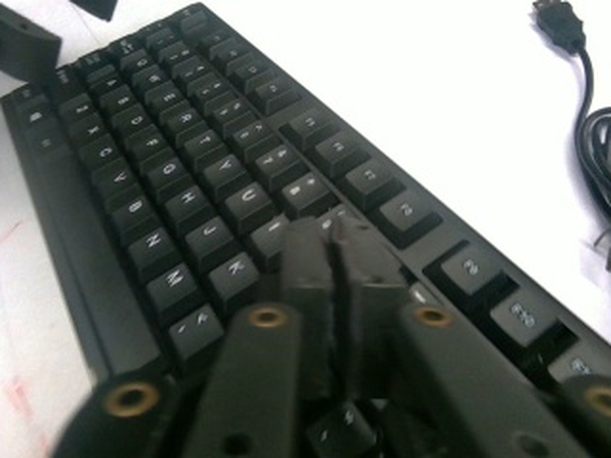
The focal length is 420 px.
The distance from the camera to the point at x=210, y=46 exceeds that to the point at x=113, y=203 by 53 mm.
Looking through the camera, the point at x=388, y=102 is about 207 mm away.
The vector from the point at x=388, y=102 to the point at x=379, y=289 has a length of 153 mm.
